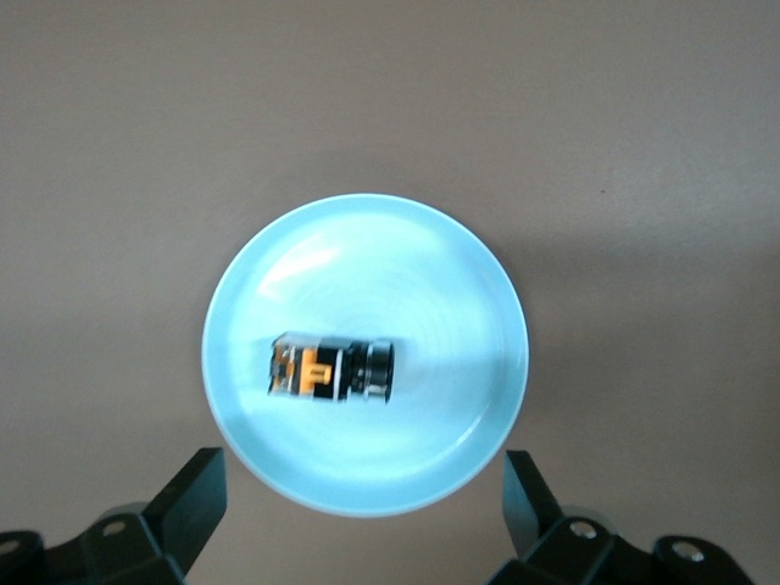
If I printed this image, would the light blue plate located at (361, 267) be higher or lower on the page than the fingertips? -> The light blue plate located at (361, 267) is higher in the image.
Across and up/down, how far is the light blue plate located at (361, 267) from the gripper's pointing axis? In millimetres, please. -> To line the gripper up with the light blue plate located at (361, 267) in its own frame, it should move 9 mm to the left and 70 mm up.
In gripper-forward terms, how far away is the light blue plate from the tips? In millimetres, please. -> Along the gripper's pointing direction, the light blue plate lies ahead of the fingertips by 119 mm.
